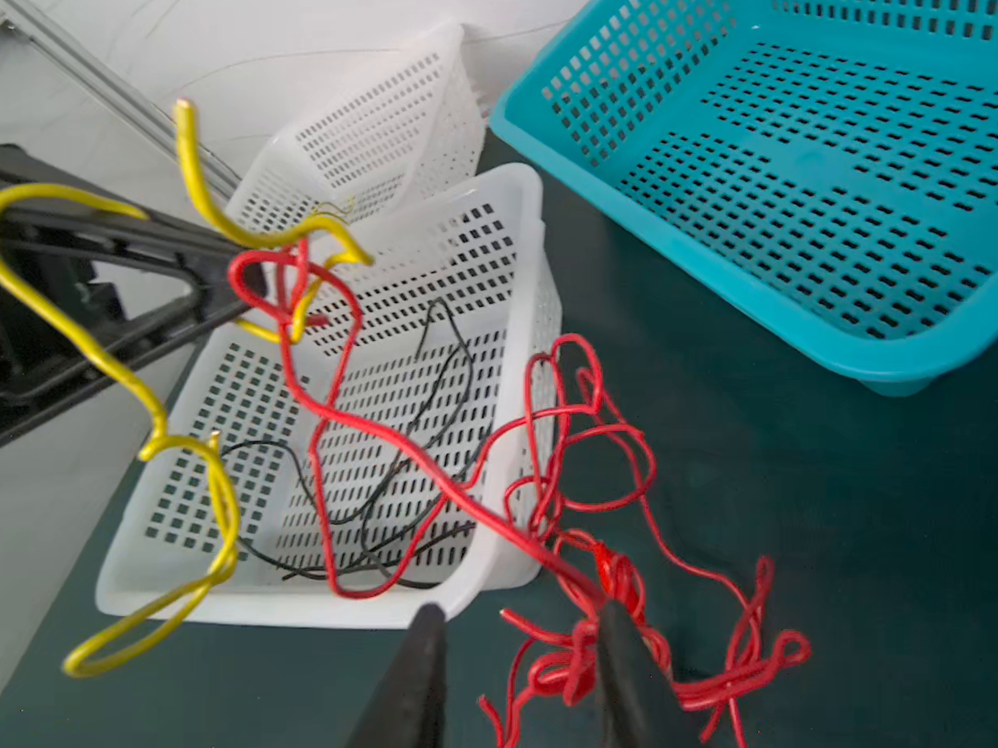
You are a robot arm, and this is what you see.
Input: Need to know: does aligning with the blue basket seen at (901,73) require a leftward move of the jaws? Answer yes or no.
Output: no
Input: In the camera on the hand, the blue basket seen at (901,73) is how much up or down from the gripper center line?
Output: up: 0.068 metres
Input: how far till the fingertips are even with the blue basket seen at (901,73)
Output: about 0.344 metres
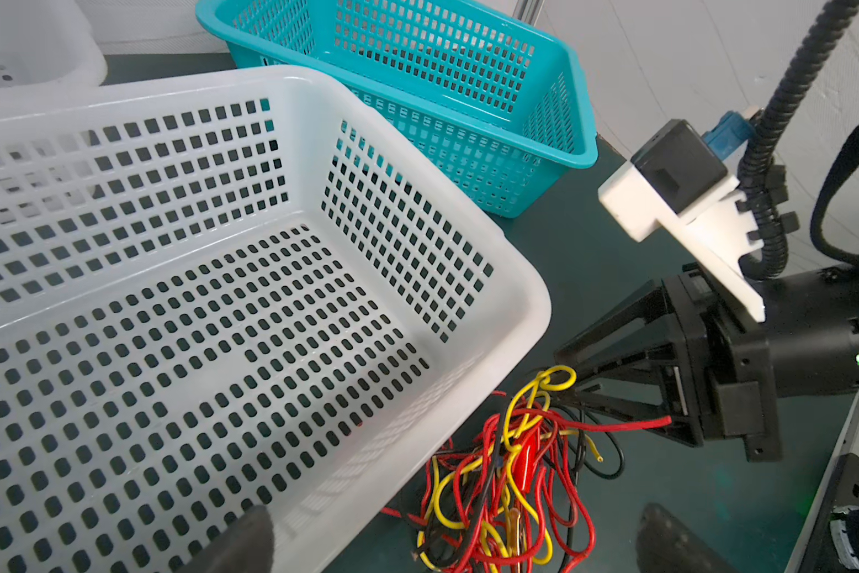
Input: Need to know: does aligning with the white basket seen at (237,308) require a leftward move of the jaws? Answer yes or no.
Output: yes
Input: how far till the fingertips are even with the white basket seen at (237,308)
Output: about 0.185 metres
